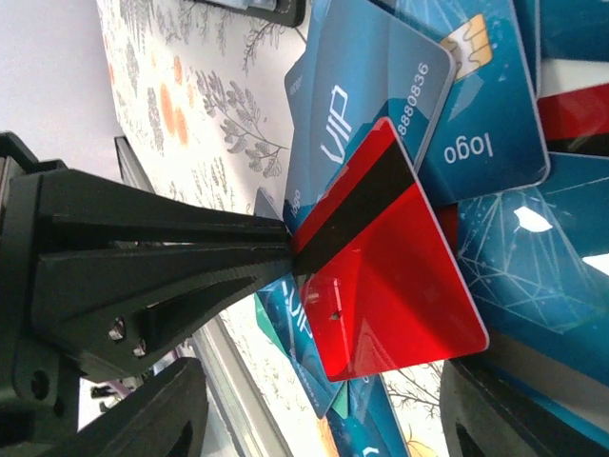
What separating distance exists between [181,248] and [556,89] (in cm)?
11.0

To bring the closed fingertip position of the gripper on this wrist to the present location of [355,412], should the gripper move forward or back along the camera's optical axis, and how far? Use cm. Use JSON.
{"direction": "forward", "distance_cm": 4.9}

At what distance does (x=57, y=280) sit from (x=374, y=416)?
0.10 meters

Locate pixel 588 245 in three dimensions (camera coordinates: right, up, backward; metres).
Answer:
(0.044, -0.003, -0.062)

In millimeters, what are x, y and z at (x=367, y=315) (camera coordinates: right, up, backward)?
(18, -25, -114)

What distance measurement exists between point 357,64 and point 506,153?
0.149 ft

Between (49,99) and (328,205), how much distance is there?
64.2 cm

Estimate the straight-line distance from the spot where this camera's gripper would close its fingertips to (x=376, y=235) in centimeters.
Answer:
3.6

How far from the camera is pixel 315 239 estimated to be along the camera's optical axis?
13.5 centimetres

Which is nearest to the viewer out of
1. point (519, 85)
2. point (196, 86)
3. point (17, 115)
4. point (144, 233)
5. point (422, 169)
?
point (519, 85)

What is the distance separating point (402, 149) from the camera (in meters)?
0.09

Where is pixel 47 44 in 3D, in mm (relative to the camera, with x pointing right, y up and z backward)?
(-353, 253, -572)

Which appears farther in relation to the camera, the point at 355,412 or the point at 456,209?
the point at 355,412

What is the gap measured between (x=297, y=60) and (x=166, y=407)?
0.10m

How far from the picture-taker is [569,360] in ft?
0.22

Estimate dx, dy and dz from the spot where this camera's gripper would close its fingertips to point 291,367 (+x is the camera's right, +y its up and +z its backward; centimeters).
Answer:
(-1.2, -3.1, -9.9)

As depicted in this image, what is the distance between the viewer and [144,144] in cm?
45.0

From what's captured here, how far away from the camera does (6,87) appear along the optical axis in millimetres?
576

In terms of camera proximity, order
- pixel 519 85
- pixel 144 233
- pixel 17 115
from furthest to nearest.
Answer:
pixel 17 115
pixel 144 233
pixel 519 85

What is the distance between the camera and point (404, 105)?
87 mm

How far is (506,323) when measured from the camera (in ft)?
0.26

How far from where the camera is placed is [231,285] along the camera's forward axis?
0.508ft

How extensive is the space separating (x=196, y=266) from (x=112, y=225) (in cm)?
2.9

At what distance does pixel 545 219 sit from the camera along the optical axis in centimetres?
6.7

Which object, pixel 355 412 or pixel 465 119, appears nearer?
pixel 465 119

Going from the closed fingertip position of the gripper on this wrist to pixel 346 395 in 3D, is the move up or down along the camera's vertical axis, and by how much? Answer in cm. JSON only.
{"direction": "down", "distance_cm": 2.5}

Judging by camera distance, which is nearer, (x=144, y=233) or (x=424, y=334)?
(x=424, y=334)
